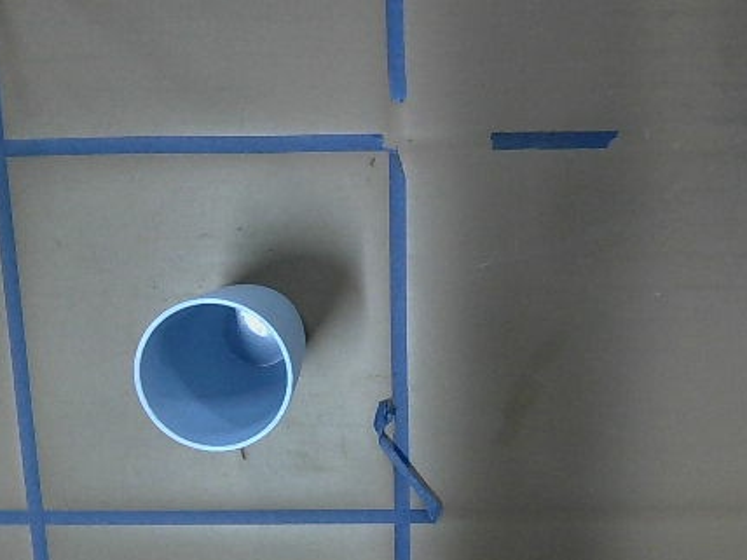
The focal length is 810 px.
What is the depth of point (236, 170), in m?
0.481
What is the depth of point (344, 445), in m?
0.514
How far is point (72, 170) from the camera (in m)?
0.482
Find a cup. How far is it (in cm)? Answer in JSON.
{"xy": [217, 361], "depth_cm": 48.2}
